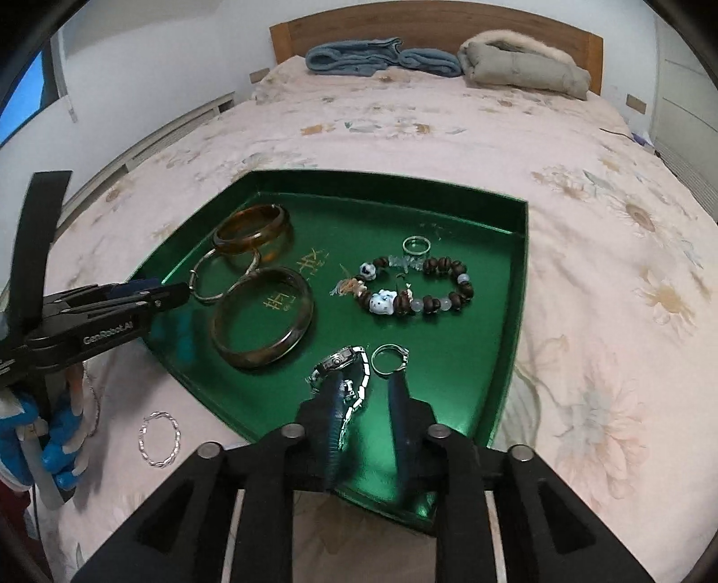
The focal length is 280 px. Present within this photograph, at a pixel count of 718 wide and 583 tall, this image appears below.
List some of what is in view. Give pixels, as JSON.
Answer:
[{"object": "silver watch", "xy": [346, 368]}, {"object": "small ring", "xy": [389, 359]}]

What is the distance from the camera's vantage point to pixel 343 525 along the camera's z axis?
0.315 feet

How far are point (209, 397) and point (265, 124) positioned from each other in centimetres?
72.5

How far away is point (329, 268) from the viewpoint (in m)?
0.20

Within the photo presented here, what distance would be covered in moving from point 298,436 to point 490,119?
62.4 centimetres

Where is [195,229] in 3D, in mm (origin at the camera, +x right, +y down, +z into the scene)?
(-179, -80, 244)

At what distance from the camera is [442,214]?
223 mm

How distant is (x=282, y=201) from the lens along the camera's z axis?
0.913ft

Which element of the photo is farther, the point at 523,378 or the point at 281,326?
the point at 281,326

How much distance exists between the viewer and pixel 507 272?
17.7cm

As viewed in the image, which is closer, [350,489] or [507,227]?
[350,489]

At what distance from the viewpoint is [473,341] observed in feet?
0.49

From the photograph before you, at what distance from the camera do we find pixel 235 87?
4.412 ft

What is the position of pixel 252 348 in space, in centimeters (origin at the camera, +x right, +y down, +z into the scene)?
(-7.1, 2.7, 16.3)

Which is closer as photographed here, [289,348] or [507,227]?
[289,348]

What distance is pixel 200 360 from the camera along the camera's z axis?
0.16 m

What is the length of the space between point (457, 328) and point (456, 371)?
2.7 centimetres

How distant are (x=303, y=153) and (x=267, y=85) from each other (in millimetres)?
1048
